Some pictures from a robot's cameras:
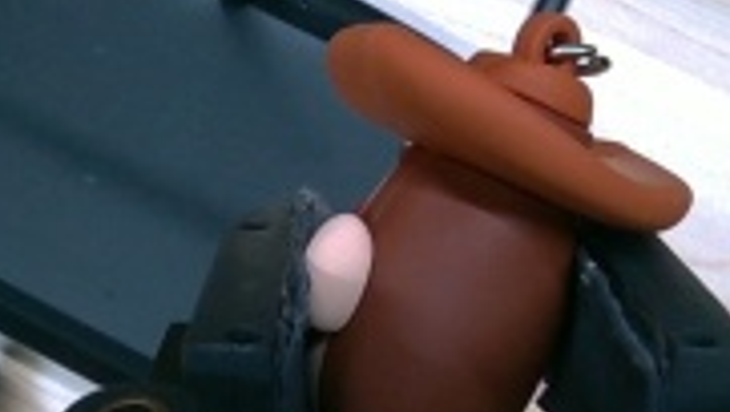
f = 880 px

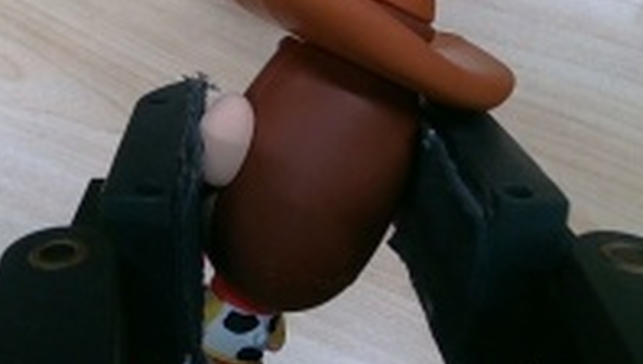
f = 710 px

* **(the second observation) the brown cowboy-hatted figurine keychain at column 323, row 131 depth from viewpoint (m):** 0.090
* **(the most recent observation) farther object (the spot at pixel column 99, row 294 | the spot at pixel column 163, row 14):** spot at pixel column 163, row 14
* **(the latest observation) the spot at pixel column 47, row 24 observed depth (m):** 0.232
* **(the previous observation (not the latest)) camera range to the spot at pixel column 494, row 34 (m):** 0.330
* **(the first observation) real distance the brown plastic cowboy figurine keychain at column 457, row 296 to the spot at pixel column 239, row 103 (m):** 0.246
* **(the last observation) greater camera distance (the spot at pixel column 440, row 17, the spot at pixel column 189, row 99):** spot at pixel column 440, row 17
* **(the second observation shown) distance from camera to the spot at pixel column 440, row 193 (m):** 0.089
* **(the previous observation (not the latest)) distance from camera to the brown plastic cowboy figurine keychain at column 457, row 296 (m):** 0.089
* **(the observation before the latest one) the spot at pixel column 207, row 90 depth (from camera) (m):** 0.325
